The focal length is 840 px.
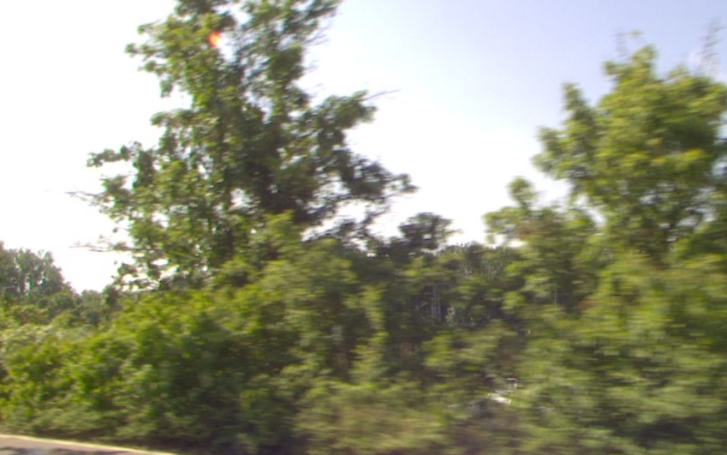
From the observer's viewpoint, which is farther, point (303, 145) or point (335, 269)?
point (303, 145)

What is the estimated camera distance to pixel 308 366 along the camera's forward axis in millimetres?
8190

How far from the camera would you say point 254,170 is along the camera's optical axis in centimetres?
1172

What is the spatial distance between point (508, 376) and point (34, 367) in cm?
637

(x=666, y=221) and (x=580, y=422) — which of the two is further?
(x=666, y=221)

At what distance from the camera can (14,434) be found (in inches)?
415

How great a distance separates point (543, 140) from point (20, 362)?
290 inches

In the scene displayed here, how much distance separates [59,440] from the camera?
9985 mm

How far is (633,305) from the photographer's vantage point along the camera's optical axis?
278 inches

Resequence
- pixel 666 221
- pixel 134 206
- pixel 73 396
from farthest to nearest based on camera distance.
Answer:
pixel 134 206 > pixel 73 396 > pixel 666 221

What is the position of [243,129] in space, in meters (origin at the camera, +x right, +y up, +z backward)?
(-1.52, 1.19, -11.35)

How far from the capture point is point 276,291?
9.49 metres

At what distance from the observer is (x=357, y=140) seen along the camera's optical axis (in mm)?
13524

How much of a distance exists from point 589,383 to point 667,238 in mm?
4355

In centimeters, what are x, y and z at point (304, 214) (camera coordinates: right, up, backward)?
(-85, 17, -1271)

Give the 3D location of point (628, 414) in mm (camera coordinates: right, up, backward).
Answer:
(1904, -1283, -5802)

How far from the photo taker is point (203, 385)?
369 inches

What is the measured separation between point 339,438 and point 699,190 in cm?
420

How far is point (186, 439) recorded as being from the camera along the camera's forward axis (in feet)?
29.4

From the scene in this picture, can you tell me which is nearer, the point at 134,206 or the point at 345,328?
the point at 345,328

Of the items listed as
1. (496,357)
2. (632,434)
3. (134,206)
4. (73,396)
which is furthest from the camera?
(134,206)

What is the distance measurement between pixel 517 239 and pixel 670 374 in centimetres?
232

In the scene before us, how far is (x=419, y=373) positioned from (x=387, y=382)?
1129mm
